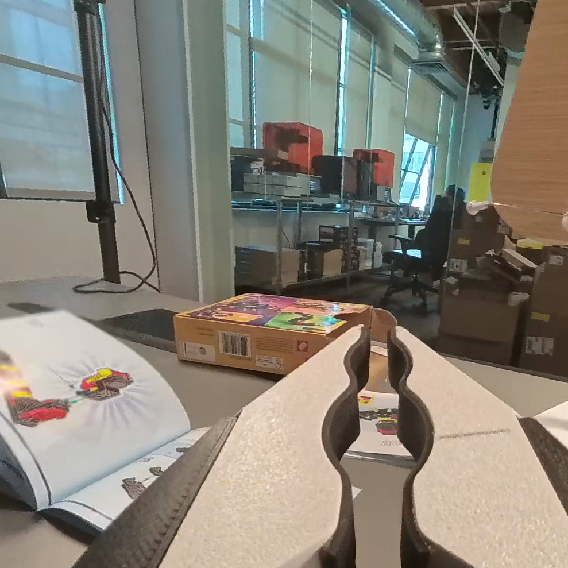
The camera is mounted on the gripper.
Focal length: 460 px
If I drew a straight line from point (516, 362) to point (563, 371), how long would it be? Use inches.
11.4 inches

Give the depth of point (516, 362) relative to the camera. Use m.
2.565 metres

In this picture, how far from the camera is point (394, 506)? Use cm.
23.6 centimetres

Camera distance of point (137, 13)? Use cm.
360.4 centimetres

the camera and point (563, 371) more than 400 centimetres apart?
no

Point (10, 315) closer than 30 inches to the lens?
yes

